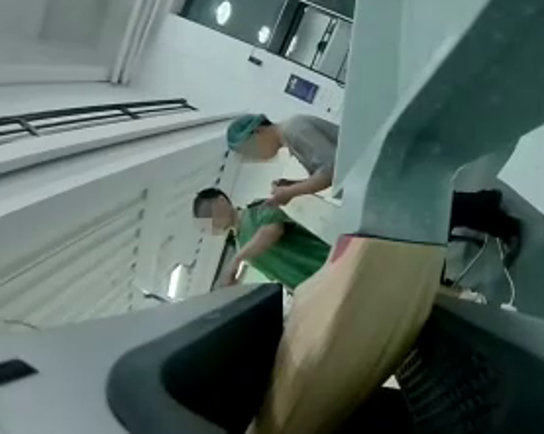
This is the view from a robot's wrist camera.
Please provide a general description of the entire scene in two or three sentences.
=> The image shows a tilted view of a bright indoor space with pale walls and dark-framed windows near the top. Two people with blurred faces stand near the centre, one in a green shirt and the other in a grey shirt with a teal head covering. In the foreground are a dark frame and a large tan and grey-green form that extends towards the upper right.
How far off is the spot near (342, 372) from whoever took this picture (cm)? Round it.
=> 8 centimetres
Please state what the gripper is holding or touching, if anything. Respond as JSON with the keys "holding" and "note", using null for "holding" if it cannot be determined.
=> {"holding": null, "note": "No gripper fingers can be clearly identified, so it cannot be determined whether anything is being held or touched."}
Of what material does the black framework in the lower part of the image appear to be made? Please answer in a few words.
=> It appears to be plastic.
